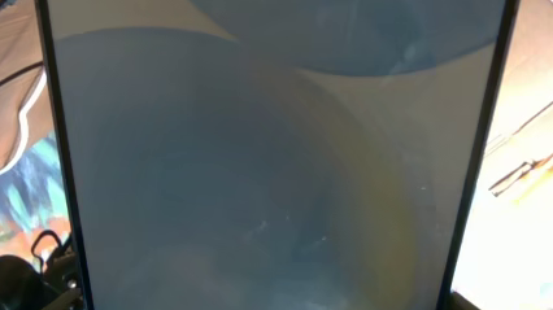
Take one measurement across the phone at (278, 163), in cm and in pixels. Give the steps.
True size ≈ 7.7 cm
Edges: (62, 163), (478, 163)
Apparent size = 478 - 62 = 416 px
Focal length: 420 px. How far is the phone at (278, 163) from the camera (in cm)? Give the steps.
Distance = focal length · true size / apparent size = 420 · 7.7 / 416 = 7.8 cm
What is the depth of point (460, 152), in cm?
7.6
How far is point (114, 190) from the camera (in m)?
0.082
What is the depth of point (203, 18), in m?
0.069
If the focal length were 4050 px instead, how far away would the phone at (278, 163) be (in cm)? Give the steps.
Distance = focal length · true size / apparent size = 4050 · 7.7 / 416 = 75.0 cm
